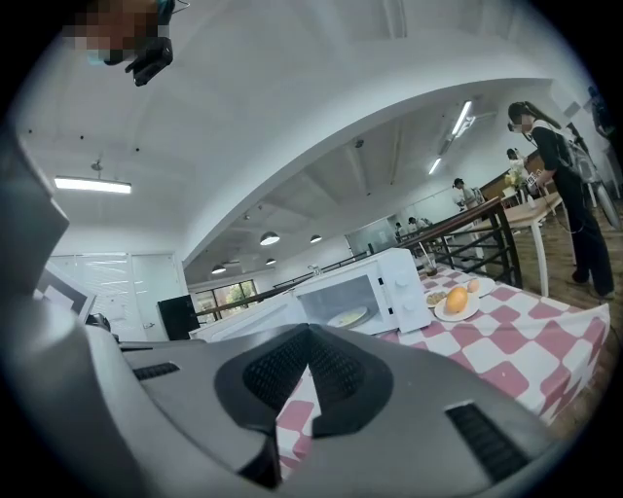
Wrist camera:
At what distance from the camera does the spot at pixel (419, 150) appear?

2.96m

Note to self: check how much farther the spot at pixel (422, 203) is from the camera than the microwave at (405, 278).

3.49m

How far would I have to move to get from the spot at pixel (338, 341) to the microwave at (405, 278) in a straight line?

0.37m

